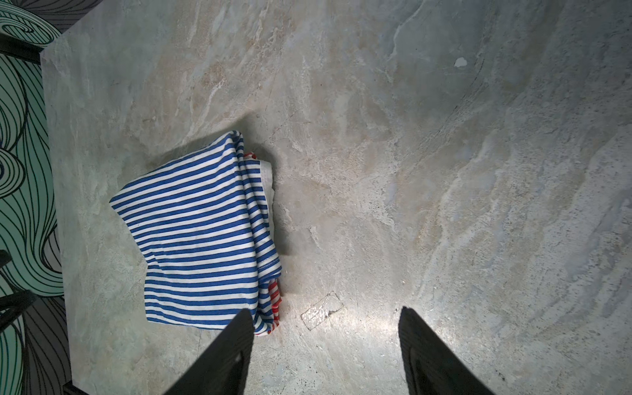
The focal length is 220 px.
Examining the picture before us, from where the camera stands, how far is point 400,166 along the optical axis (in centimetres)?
20.1

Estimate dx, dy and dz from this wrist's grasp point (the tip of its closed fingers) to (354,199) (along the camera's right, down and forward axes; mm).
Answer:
(31, -46, 125)

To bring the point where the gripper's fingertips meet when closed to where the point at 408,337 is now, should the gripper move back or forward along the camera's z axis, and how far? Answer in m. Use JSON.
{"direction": "back", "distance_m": 0.019}

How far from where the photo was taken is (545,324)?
16.5 centimetres

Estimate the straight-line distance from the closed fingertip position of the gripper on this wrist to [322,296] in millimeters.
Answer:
153

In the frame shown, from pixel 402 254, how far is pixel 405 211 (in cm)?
3.7

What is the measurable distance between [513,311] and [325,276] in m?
0.159

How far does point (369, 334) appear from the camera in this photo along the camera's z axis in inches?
8.64

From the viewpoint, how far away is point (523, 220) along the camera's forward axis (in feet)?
0.549

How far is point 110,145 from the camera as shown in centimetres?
39.8

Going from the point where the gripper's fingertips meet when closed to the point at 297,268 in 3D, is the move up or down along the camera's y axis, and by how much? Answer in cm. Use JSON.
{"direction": "down", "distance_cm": 2.7}

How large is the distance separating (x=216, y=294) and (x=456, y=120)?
283mm

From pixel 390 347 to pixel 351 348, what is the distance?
182 mm

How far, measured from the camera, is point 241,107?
0.893ft

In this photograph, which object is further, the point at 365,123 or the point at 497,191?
the point at 365,123

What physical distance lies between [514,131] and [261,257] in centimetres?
24.1

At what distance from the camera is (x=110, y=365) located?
1.423 feet

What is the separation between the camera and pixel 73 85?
0.441m

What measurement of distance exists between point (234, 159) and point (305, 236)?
0.350ft

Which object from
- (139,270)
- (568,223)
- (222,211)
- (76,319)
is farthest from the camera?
(76,319)

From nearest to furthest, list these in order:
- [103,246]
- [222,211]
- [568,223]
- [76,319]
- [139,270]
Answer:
[568,223]
[222,211]
[139,270]
[103,246]
[76,319]

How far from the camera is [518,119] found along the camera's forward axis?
0.543 feet

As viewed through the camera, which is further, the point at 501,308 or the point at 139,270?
the point at 139,270

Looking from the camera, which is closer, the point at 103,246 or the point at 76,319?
the point at 103,246

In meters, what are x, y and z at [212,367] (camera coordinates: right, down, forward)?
(-0.032, 0.047, 0.064)

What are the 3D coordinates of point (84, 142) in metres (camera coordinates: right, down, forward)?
(-0.472, -0.096, 0.436)

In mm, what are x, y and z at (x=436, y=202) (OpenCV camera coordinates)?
(96, 7, 190)
